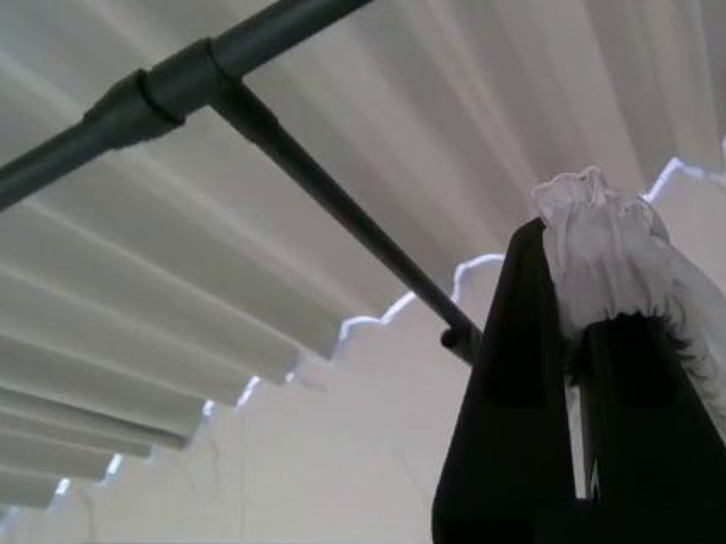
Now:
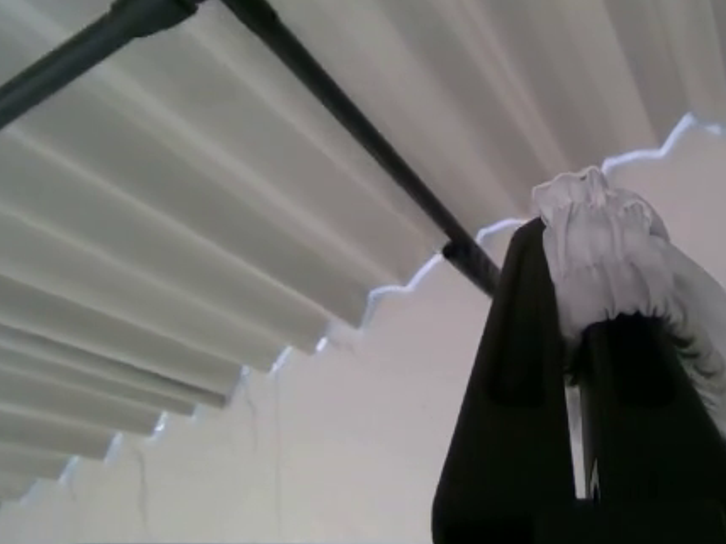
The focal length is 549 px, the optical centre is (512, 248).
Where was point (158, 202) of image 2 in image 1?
[120, 243]
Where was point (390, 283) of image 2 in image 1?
[365, 315]
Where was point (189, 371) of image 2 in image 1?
[147, 412]
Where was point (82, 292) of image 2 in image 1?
[30, 334]
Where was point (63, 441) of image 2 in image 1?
[5, 491]
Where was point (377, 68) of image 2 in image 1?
[362, 109]
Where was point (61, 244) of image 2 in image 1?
[8, 286]
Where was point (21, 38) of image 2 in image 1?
out of view
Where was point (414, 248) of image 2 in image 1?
[389, 283]
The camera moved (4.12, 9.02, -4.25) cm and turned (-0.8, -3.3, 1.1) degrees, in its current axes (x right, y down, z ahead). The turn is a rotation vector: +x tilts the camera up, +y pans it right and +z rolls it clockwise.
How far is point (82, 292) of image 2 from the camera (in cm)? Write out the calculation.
Match in image 1: (30, 334)
Lens distortion: too large to triangulate
Depth ≈ 129.9 cm
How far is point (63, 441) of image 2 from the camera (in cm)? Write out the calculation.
Match in image 1: (5, 491)
Lens distortion: too large to triangulate
Depth ≈ 172.1 cm
